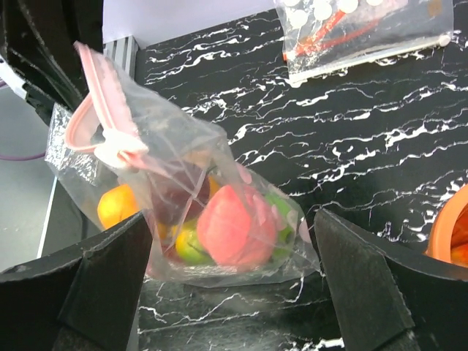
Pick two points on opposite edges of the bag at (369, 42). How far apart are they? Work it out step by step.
True span ≈ 26.9 cm
Edges: (284, 42), (449, 42)
Span in pixels = 449 − 284 = 165 px
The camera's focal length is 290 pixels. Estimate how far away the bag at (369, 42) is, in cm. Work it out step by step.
Depth = focal length × true span ÷ span in pixels = 290 × 26.9 ÷ 165 = 47.3 cm
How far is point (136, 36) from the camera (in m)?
0.68
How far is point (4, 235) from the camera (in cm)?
46.8
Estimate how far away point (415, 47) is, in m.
0.47
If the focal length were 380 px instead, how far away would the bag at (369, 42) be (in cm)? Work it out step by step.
Depth = focal length × true span ÷ span in pixels = 380 × 26.9 ÷ 165 = 62.0 cm
